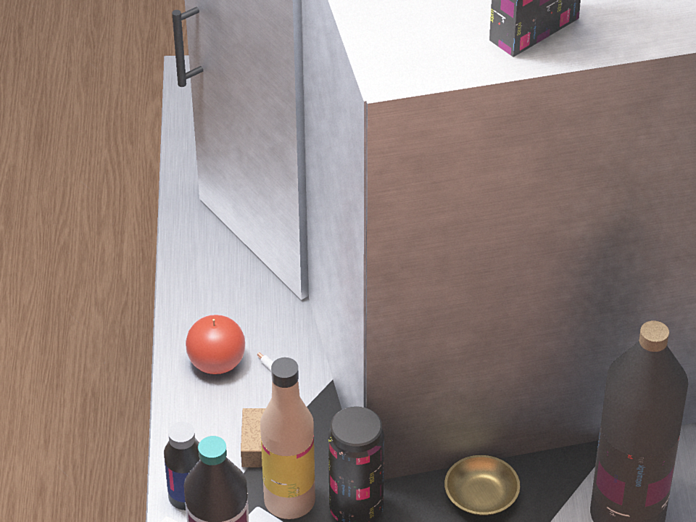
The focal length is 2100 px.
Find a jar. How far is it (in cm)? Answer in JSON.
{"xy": [356, 465], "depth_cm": 234.1}
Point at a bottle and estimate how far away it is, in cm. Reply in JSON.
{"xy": [639, 431], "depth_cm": 227.4}
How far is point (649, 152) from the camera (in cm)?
218.8
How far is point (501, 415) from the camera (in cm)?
244.2
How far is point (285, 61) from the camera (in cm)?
241.5
